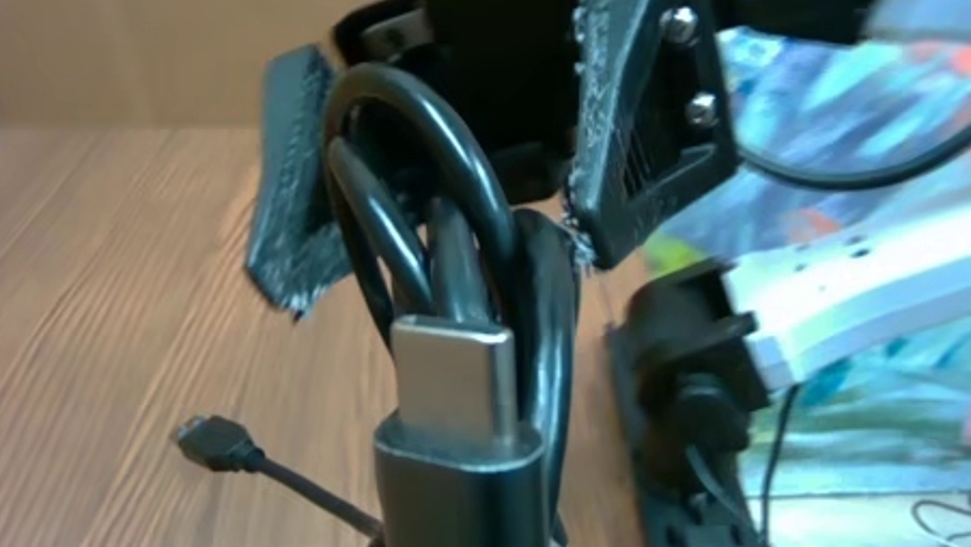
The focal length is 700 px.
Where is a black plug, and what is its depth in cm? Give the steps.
Pixel: (218, 446)
Endpoints: (179, 443), (255, 443)
Span in pixels = 255 - 179 = 76 px
Physical span ≈ 5.4 cm
Distance = focal length · physical span / span in pixels = 700 · 5.4 / 76 = 49.7 cm
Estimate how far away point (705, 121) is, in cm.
17.1
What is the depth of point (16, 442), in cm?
50.8
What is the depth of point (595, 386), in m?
0.557
